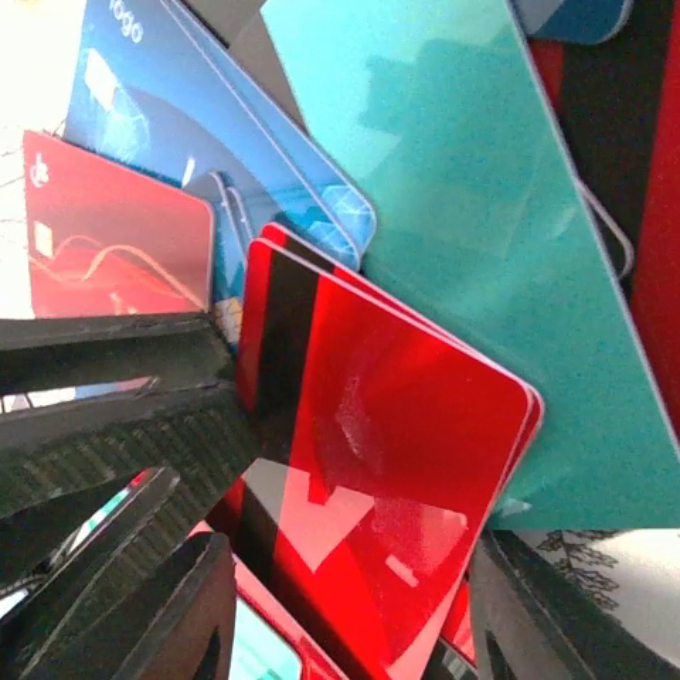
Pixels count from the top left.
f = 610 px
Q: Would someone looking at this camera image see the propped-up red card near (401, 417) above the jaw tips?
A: yes
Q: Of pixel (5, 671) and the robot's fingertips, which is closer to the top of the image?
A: the robot's fingertips
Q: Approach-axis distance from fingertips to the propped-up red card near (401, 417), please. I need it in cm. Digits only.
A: 0.5
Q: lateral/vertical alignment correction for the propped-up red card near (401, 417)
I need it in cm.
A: 0.6 to the right / 2.3 up
